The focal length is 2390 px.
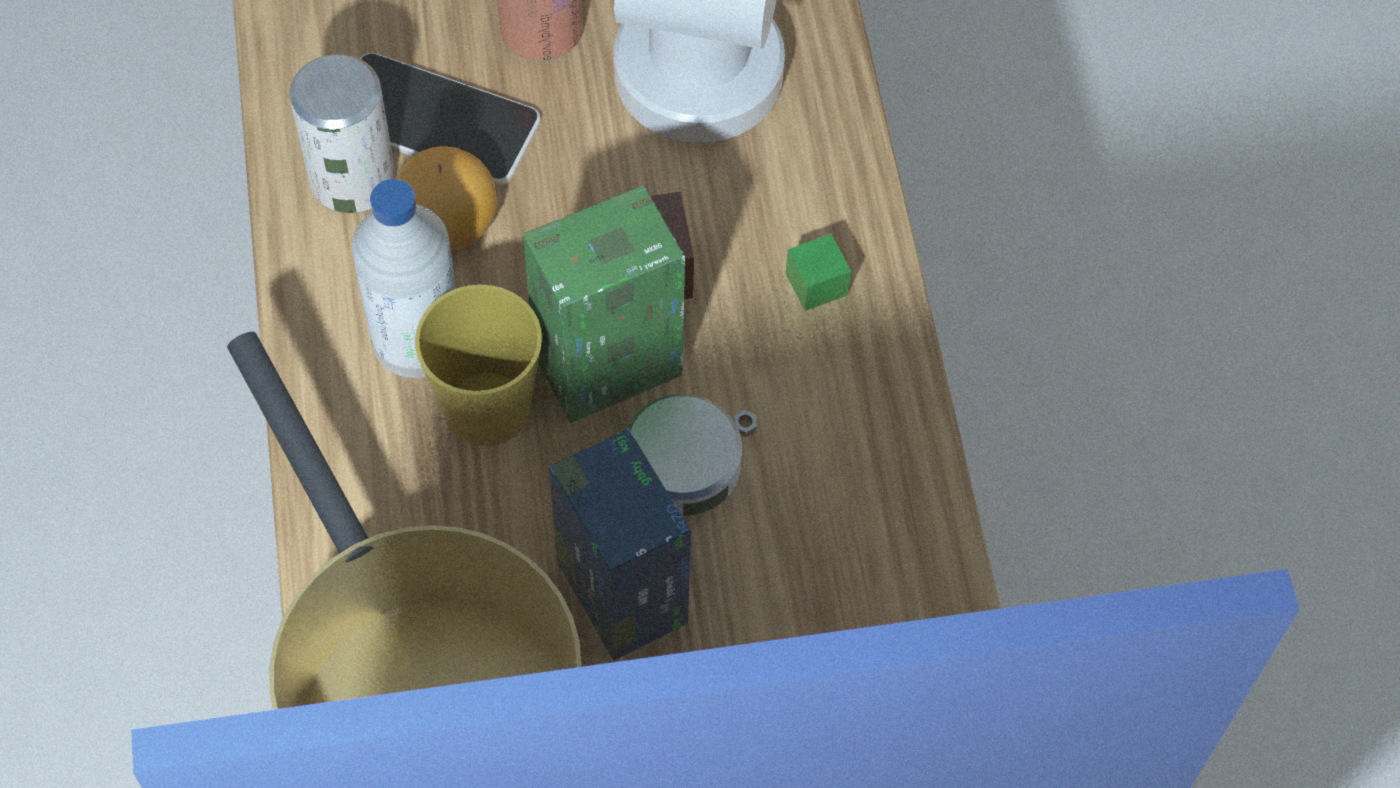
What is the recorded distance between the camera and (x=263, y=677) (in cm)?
228.9

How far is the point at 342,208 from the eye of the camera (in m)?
1.82

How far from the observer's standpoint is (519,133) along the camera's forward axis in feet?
6.09

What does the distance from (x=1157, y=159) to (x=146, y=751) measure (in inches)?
69.60

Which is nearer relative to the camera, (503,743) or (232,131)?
(503,743)

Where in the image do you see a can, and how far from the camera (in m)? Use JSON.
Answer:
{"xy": [690, 449], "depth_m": 1.699}

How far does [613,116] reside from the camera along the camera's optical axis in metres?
1.88

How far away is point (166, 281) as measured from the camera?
8.183ft

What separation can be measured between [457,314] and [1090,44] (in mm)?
1186

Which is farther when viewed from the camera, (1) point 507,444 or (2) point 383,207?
(1) point 507,444

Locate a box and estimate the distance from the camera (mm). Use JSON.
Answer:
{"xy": [621, 543], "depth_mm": 1533}

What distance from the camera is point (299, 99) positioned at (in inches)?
68.12

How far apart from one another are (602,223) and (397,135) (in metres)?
0.29

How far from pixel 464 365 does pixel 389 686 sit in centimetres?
24.8

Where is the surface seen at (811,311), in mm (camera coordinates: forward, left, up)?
(1795, -84, 62)

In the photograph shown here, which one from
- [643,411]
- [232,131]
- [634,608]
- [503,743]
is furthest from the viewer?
[232,131]

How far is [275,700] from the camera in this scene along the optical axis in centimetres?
152.0

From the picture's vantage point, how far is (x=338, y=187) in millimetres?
1793

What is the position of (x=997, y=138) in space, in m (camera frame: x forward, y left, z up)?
(2.598, -0.324, 0.278)
